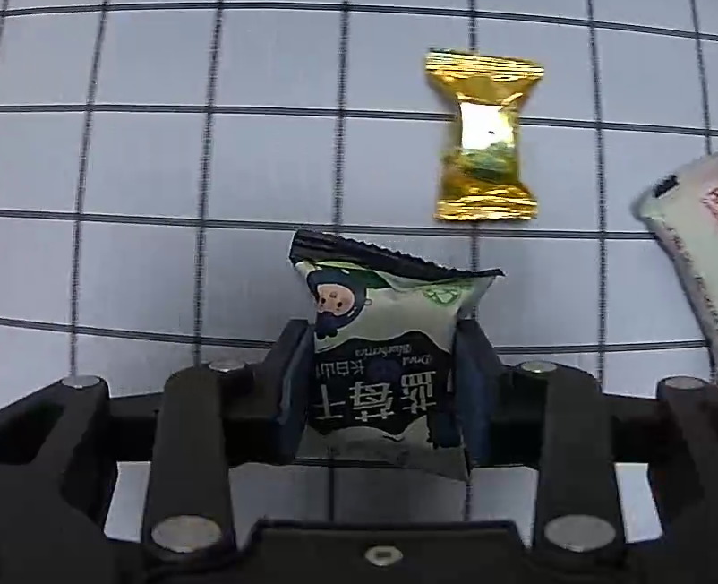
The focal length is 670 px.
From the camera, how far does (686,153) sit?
201 mm

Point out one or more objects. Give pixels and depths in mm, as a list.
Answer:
- blueberry pack (380,359): 151 mm
- checked cloth (22,46): 199 mm

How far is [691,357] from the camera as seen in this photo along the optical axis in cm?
20.0

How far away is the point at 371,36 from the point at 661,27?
3.99 inches

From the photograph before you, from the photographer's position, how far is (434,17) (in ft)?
0.657

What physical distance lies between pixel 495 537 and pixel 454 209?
136 millimetres

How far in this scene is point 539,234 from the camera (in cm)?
20.0

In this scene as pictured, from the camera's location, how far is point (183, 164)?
200 millimetres

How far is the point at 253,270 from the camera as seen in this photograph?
200 millimetres

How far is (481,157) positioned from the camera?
185 mm

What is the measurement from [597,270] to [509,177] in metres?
0.043

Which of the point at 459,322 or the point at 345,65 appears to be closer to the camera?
the point at 459,322

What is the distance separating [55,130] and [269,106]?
0.239 feet

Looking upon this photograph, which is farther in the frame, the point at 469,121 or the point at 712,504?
the point at 469,121

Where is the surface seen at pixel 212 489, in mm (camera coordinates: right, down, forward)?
(-17, 23, 74)

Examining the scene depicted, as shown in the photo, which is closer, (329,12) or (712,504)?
(712,504)

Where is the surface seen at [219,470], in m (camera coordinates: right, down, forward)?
(-0.017, 0.022, 0.078)

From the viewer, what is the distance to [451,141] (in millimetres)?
193
